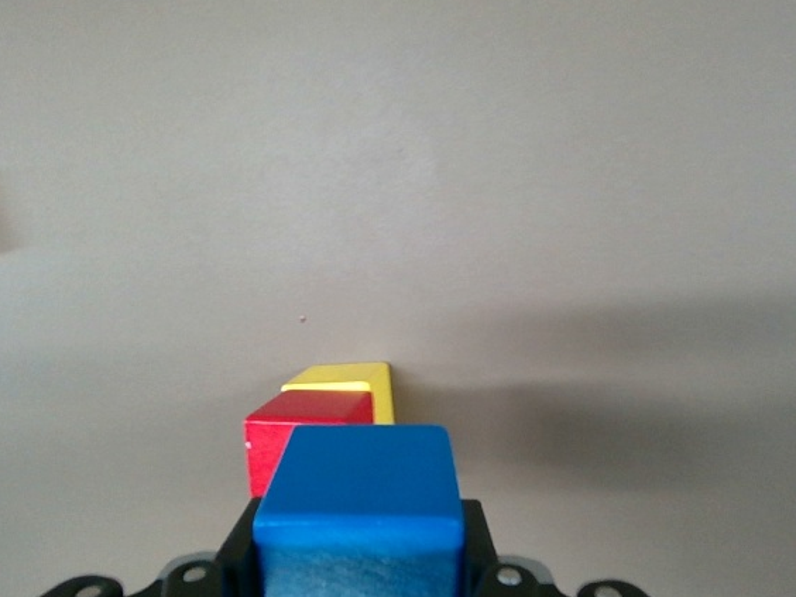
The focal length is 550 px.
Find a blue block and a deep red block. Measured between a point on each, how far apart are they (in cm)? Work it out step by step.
Blue block: pixel (360, 522), depth ≈ 12.4 cm
Deep red block: pixel (271, 424), depth ≈ 23.7 cm
Offset across the image ≈ 4.8 cm
Depth offset = 23.7 - 12.4 = 11.3 cm
Distance = √(offset across the image² + depth offset²) = √(4.8² + 11.3²) = 12.3 cm
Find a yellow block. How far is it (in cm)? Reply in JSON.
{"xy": [366, 377], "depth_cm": 29.5}
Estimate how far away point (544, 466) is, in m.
0.325
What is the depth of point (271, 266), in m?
0.333
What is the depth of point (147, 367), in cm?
36.1
